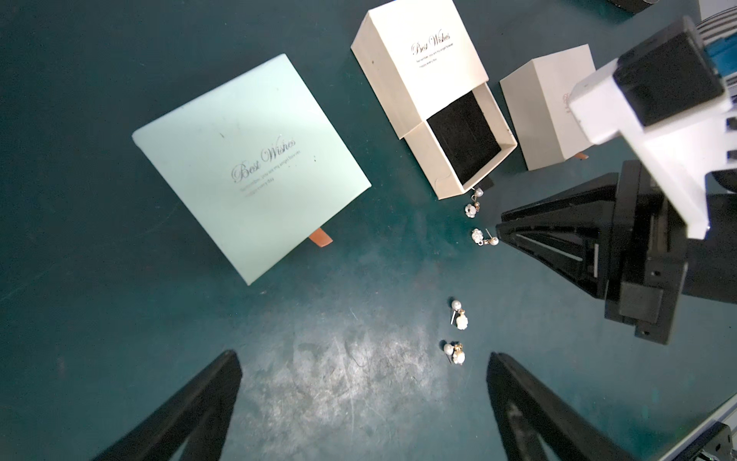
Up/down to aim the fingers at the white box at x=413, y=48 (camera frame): up
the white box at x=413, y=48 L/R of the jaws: right
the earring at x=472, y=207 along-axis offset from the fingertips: 153 mm
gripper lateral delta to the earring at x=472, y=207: right: 97 mm
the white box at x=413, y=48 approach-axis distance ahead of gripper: 154 mm
